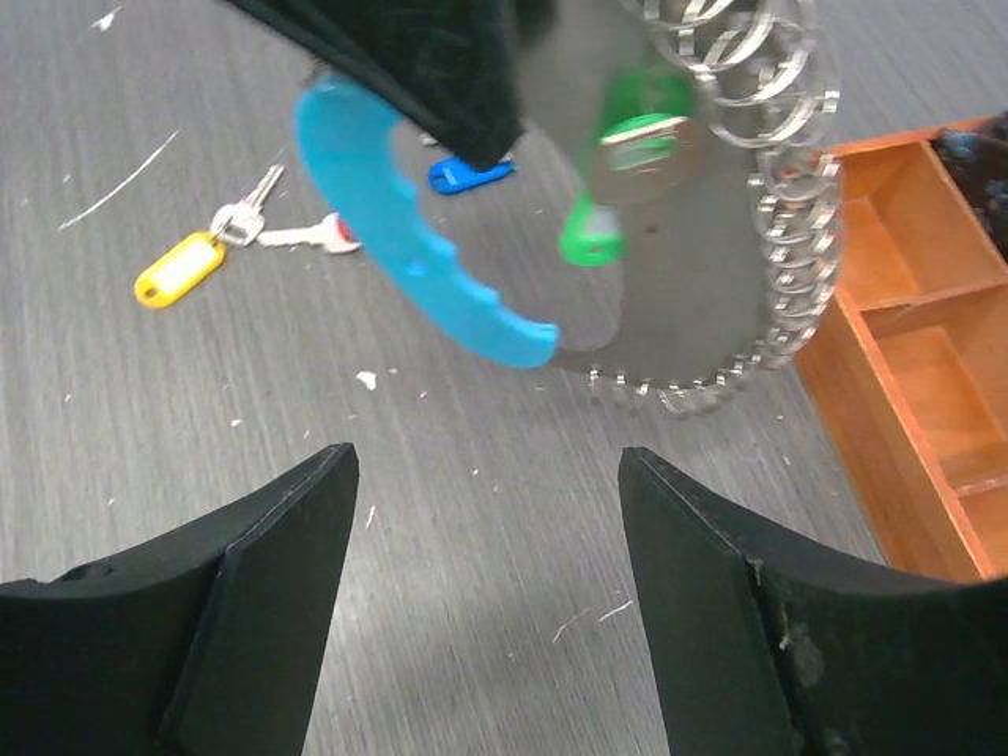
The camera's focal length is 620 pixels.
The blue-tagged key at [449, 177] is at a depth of 34 centimetres.
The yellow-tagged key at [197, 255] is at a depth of 31 centimetres.
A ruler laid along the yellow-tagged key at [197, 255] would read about 5 centimetres.
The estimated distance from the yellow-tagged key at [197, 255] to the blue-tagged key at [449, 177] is 14 centimetres.
